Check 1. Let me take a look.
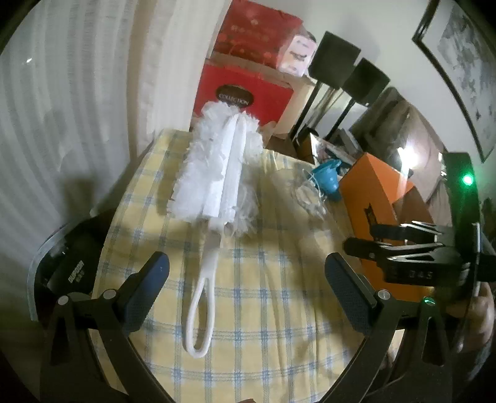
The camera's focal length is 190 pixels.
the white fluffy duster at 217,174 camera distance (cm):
21
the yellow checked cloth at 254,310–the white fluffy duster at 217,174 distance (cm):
16
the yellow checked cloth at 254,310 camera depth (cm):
18
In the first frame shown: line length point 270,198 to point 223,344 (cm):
21
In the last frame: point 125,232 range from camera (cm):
18
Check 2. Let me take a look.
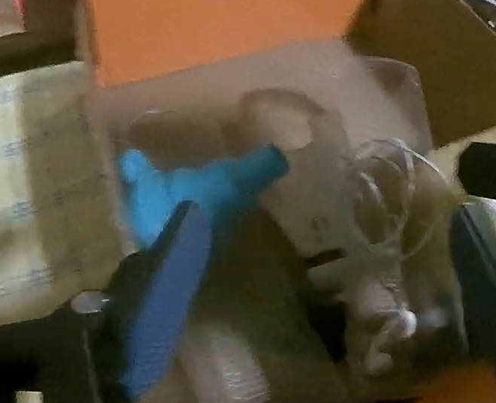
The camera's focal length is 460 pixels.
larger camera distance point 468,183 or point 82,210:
point 82,210
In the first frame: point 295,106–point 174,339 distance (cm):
71
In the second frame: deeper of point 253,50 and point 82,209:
point 253,50
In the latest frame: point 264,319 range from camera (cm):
26
